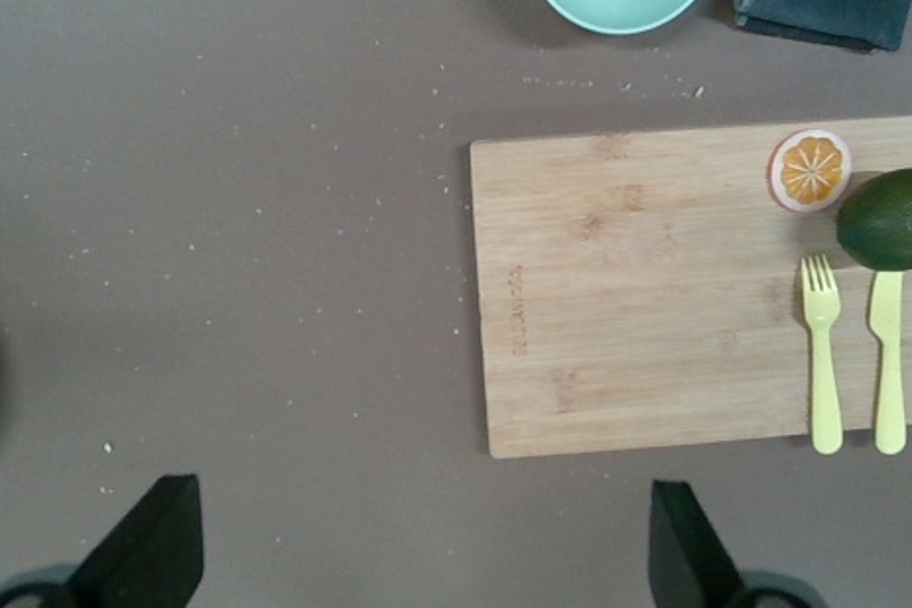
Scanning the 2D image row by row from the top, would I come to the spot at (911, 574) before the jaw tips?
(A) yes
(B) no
(B)
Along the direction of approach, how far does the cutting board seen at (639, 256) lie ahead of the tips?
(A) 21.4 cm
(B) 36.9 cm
(B)
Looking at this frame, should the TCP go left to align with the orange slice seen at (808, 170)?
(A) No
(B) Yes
(A)
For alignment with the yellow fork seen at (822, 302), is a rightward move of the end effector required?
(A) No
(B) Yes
(B)
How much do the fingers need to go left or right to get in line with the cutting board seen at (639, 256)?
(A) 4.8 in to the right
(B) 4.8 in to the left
(A)
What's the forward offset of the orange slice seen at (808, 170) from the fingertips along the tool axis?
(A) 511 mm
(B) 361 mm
(B)
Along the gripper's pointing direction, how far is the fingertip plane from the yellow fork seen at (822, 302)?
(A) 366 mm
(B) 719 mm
(A)
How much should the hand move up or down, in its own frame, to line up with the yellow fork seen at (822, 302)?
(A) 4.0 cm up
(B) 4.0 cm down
(B)
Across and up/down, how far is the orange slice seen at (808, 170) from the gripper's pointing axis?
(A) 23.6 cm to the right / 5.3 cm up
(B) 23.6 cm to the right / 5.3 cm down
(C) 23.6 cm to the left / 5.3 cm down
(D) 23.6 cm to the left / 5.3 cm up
(A)
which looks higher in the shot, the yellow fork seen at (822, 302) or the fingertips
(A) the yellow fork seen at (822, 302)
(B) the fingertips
(A)
